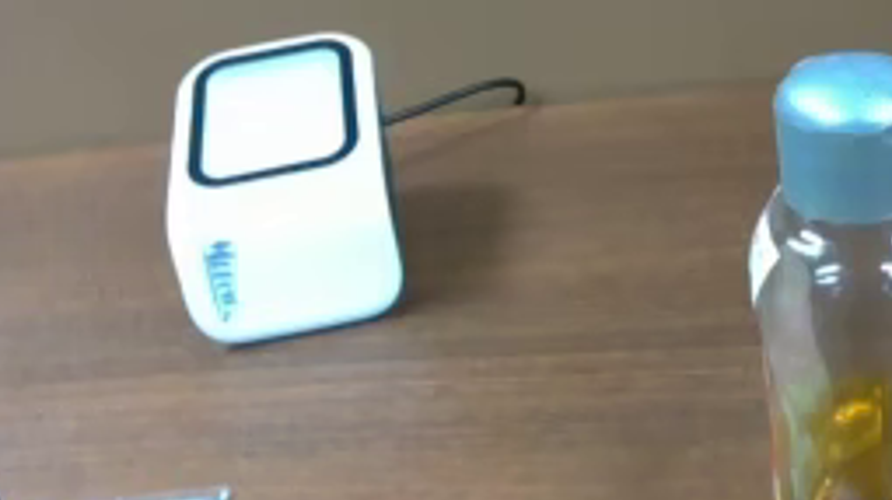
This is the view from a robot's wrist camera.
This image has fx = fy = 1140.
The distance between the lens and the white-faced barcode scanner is 44.7 centimeters.
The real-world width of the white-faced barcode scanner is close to 8.7 centimeters.
